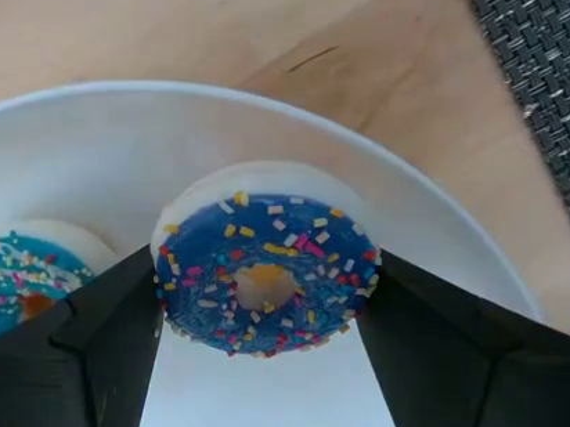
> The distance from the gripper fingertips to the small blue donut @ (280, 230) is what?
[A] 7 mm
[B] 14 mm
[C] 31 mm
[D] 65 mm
C
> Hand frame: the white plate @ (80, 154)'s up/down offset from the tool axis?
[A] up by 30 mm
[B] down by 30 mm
A
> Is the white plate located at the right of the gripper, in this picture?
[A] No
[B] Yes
A
